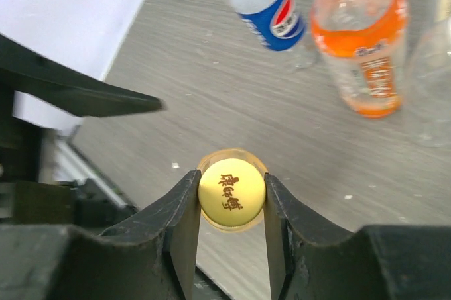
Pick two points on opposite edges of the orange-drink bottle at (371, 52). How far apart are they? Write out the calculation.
True span ≈ 6.5 cm
Opposite edges: (321, 52), (404, 52)
Span in the image = 404 - 321 = 83 px
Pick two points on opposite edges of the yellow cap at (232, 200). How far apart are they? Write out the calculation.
True span ≈ 3.1 cm
Opposite edges: (232, 158), (232, 227)
Span in the image = 227 - 158 = 69 px
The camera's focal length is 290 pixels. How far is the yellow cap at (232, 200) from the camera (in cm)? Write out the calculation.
Distance = focal length × true span / span in the image = 290 × 3.1 / 69 = 13.0 cm
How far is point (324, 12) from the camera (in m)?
0.200
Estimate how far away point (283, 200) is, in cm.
10.2
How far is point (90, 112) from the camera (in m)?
0.214
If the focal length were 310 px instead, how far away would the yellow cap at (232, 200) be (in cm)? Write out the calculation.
Distance = focal length × true span / span in the image = 310 × 3.1 / 69 = 13.9 cm
